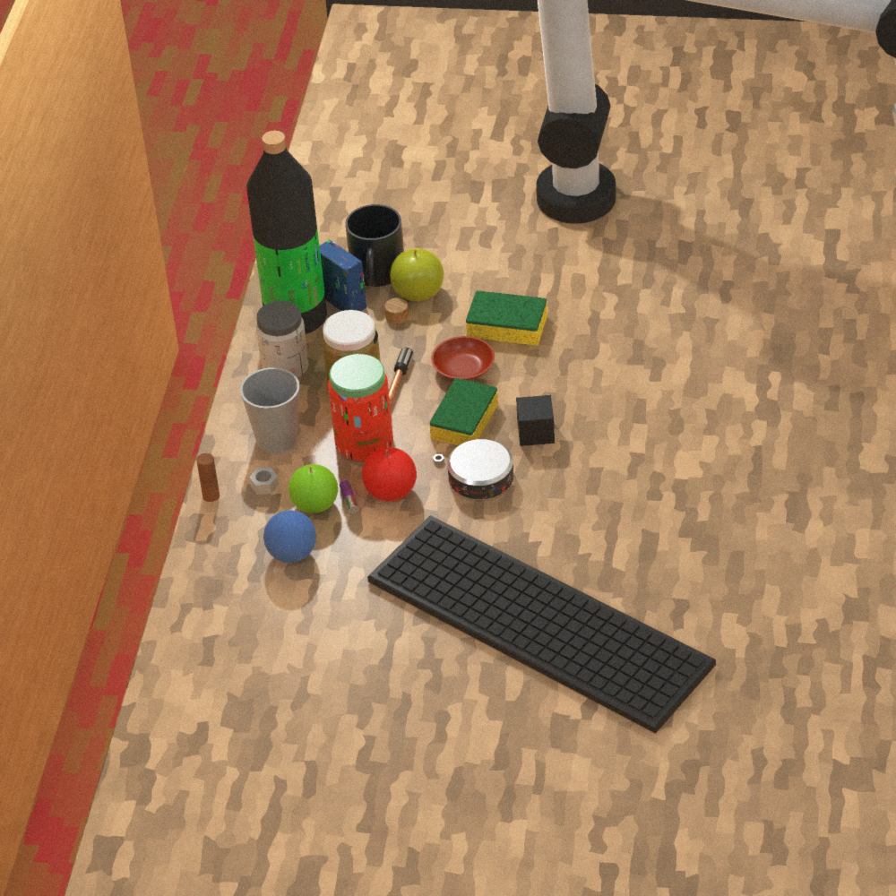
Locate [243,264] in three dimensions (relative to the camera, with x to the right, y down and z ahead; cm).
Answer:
(-38.9, -34.8, 501.1)

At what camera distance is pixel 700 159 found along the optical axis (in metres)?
3.893

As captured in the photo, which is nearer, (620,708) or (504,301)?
(620,708)

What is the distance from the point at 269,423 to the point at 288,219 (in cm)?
28.4

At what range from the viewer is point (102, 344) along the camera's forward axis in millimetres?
4332

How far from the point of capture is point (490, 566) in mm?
3298

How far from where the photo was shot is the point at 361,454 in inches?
136.00

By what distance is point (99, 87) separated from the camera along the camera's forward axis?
4.226 metres

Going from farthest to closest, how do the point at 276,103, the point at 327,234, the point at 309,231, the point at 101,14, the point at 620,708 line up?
the point at 276,103 > the point at 101,14 > the point at 327,234 > the point at 309,231 > the point at 620,708

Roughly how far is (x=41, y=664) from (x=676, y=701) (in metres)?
1.326

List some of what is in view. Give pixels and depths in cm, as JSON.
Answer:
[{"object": "jar", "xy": [360, 406], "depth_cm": 339.4}, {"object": "nut", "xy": [263, 476], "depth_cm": 345.0}]

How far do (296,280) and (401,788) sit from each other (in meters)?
0.825

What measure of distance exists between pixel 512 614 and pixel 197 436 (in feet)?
5.073

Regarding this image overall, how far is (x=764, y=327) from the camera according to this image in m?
3.617

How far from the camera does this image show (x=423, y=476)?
3444 mm

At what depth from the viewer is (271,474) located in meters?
3.438

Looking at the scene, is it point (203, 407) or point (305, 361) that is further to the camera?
point (203, 407)

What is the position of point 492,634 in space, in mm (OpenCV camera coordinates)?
(54, 228, 3219)
